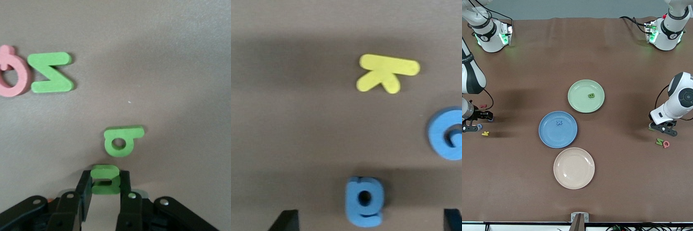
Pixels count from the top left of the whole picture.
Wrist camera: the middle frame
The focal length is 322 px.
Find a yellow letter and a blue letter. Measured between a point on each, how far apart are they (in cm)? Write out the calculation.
Yellow letter: pixel (386, 73), depth ≈ 18.4 cm
Blue letter: pixel (365, 200), depth ≈ 21.1 cm
Offset across the image ≈ 8.2 cm
Depth offset = 21.1 - 18.4 = 2.7 cm
Total distance = sqrt(offset across the image^2 + depth offset^2) = sqrt(8.2^2 + 2.7^2) = 8.6 cm
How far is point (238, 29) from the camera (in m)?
0.185
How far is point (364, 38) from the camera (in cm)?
18.6
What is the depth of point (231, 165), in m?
0.208
